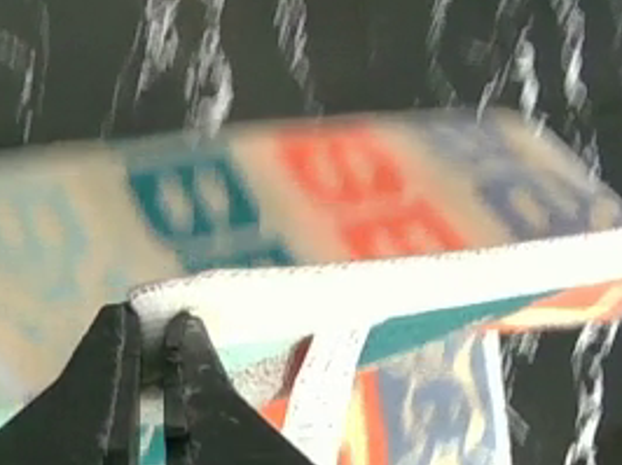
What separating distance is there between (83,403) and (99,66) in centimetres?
22.7

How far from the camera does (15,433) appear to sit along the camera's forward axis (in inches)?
3.47

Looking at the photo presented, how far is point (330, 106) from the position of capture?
1.203 ft

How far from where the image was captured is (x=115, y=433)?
9.0 cm

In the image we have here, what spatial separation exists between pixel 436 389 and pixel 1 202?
0.200 metres

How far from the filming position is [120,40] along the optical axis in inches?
12.25

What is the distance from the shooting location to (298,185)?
32.9cm

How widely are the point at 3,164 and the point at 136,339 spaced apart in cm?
17.9

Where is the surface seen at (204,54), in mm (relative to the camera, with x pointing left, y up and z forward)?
(39, 65, 332)

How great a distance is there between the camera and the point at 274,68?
35.1 cm

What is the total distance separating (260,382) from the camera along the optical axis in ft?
0.546

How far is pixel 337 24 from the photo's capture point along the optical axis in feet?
1.217

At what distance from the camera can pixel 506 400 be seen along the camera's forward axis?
16.37 inches

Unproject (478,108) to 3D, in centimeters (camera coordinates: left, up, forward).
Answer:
(-7.2, 5.5, 41.6)

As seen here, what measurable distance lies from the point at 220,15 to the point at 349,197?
8.3 centimetres

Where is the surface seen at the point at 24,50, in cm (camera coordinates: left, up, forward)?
(9.4, 6.0, 28.9)
